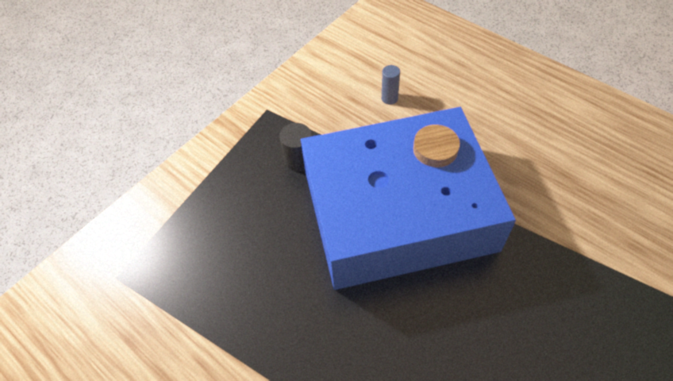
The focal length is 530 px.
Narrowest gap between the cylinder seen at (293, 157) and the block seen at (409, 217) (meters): 0.004
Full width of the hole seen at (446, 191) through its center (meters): 0.009
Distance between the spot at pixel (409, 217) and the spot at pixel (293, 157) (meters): 0.141
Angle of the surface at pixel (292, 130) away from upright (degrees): 90
